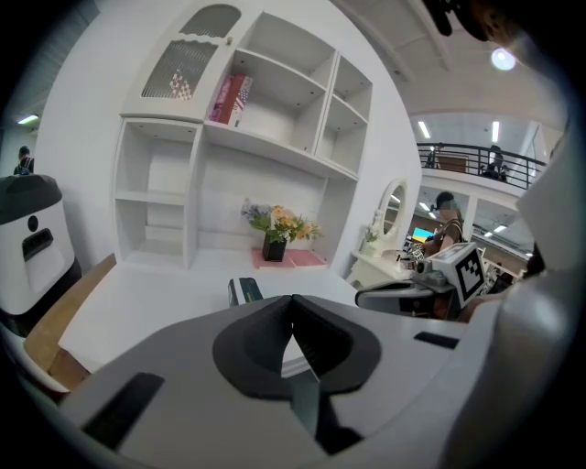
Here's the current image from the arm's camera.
Q: What's the distance from my viewpoint to the spot at (398,211)? (in cm)
A: Around 146 cm
Q: i need the depth for the spot at (358,249)
(in cm)
A: Around 128 cm
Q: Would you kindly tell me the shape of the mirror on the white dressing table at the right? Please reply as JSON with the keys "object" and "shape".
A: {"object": "mirror", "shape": "oval"}
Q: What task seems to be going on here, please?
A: A gripper seems to be handling a thin item over a white desk.
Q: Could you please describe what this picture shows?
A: A fisheye view from a gripper shows a white desk with a shelving hutch holding a few books and a vase of flowers, in a large indoor space with people and other equipment around.
Q: What's the z-distance of the white shelf @ (265,141) from the camera? (in cm)
A: Around 42 cm
